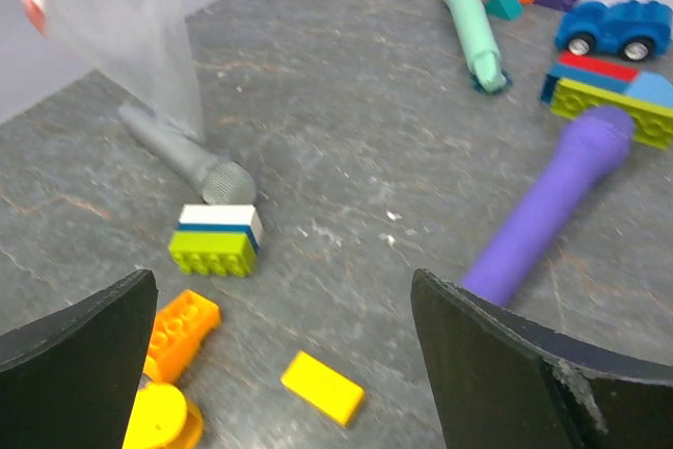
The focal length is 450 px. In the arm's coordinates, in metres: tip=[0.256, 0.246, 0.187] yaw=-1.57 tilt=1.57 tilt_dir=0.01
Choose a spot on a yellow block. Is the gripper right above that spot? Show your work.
Yellow block: at (322, 388)
Going straight down, the gripper lands at: (334, 426)
Gap right in the picture ~ -0.005 m
Gap up in the picture ~ 0.021 m
Picture right, in the arm's axes = (cos(yaw), sin(yaw)) = (cos(-1.57), sin(-1.57)) = (0.001, -1.000)
Picture up, in the arm's axes = (-sin(yaw), cos(yaw)) = (1.000, 0.001)
Move = gap right * picture right + gap up * picture up = -0.005 * (0.001, -1.000) + 0.021 * (1.000, 0.001) = (0.021, 0.005) m
Target = tip + move = (0.256, 0.246) + (0.021, 0.005) = (0.277, 0.251) m
Length of the move = sqrt(0.021**2 + 0.005**2) = 0.022 m
Lined up (within 0.02 m)? 0.022 >= 0.02, so no
